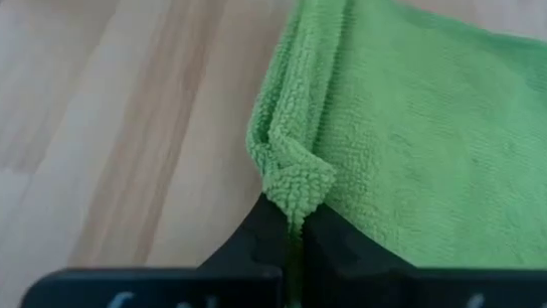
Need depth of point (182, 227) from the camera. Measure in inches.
4.4 inches
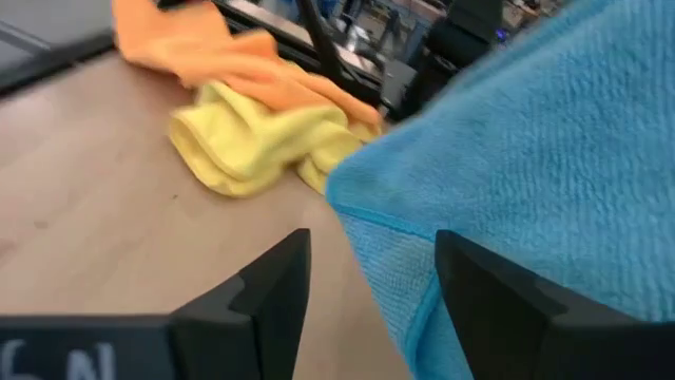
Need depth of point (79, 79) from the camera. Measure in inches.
11.5 inches
